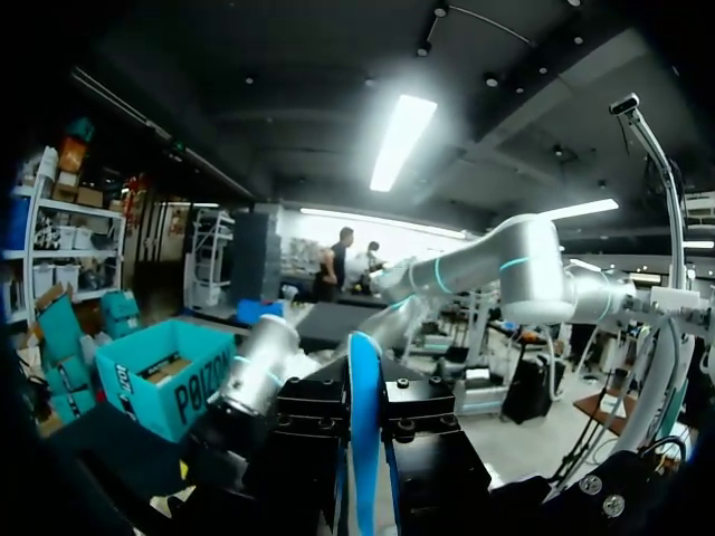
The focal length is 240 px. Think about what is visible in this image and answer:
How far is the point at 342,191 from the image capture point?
5.978 metres

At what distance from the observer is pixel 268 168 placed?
205.36 inches

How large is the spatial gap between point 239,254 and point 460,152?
3.173m

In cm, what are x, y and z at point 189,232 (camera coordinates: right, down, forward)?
(-347.1, -83.1, 367.6)

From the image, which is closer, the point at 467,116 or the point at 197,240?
the point at 467,116

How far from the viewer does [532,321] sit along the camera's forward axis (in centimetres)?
30.7

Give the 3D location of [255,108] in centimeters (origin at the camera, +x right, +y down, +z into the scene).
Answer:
(-147.2, -223.1, 233.7)

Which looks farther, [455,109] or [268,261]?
[455,109]

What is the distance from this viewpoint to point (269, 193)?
584.5 centimetres

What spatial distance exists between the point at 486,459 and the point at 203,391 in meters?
1.737

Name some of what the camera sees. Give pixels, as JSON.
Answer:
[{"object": "insole", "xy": [363, 424]}]

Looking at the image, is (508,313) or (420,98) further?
(420,98)

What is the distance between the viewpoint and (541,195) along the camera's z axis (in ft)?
11.907

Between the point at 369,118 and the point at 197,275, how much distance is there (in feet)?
13.033

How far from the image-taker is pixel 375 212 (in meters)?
6.007

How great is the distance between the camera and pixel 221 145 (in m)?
3.124

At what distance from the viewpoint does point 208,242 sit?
370.1 centimetres

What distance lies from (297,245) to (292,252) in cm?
27.5
